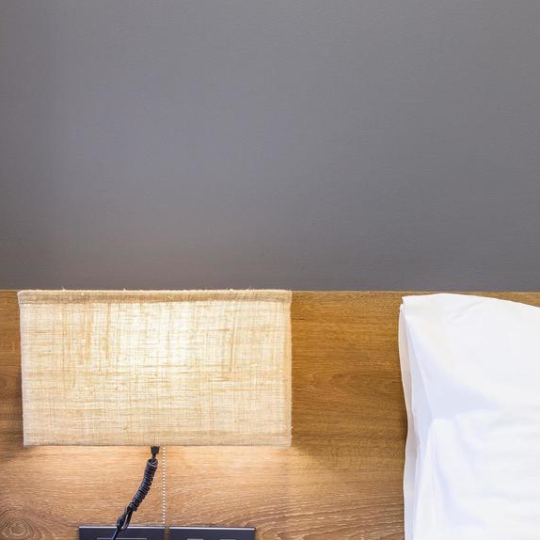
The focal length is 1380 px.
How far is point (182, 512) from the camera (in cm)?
195.6
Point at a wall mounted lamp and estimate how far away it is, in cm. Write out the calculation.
Position in the image: (154, 372)
Endpoints: (21, 374), (290, 369)
Apparent size = √((290 - 21)² + (374 - 369)²) = 269 px
Physical size ≈ 35.5 cm
Distance from the camera = focal length · physical size / apparent size = 1380 · 35.5 / 269 = 182.1 cm
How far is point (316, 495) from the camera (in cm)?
196.4
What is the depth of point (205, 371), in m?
1.826
